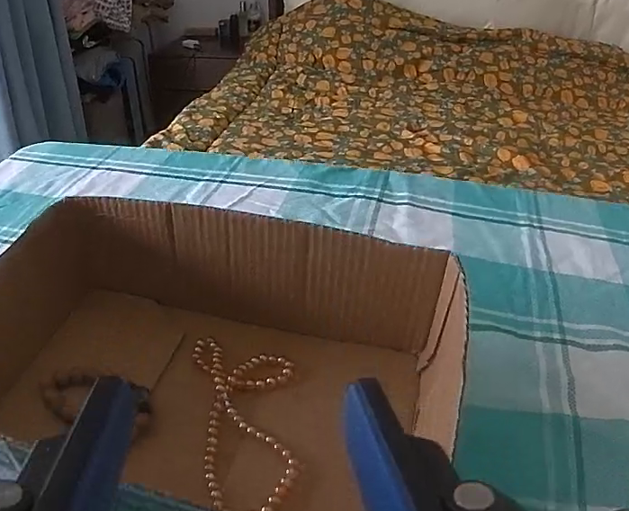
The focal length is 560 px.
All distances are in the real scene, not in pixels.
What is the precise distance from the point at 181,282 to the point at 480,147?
117.9 centimetres

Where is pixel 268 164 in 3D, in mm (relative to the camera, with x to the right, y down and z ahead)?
(-54, -108, 649)

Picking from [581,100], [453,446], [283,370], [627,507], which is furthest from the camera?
[581,100]

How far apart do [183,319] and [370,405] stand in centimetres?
32.3

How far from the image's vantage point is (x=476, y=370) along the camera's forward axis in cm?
38.4

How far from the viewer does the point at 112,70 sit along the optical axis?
203.9 cm

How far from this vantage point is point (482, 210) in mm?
573

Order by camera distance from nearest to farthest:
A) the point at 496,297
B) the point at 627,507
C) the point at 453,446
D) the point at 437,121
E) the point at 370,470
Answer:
1. the point at 370,470
2. the point at 453,446
3. the point at 627,507
4. the point at 496,297
5. the point at 437,121

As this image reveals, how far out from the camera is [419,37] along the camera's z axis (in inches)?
73.93

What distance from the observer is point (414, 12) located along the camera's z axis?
1978 mm

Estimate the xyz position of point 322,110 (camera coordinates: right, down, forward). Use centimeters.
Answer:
(3.0, -43.0, 161.0)

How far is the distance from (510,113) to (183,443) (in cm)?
155.5

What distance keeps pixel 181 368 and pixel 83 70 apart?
6.259 ft

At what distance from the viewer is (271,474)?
304 mm

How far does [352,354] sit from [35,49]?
67.65 inches

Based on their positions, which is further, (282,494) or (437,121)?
(437,121)

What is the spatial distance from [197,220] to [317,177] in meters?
0.268

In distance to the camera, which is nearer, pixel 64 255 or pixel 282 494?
pixel 282 494

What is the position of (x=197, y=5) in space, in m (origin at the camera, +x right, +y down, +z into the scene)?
(-0.515, -1.156, 2.332)

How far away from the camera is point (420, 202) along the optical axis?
58.1 cm

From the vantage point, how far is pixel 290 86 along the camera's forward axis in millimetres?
1726

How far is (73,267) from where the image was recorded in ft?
1.325

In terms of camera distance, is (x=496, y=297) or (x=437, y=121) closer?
(x=496, y=297)
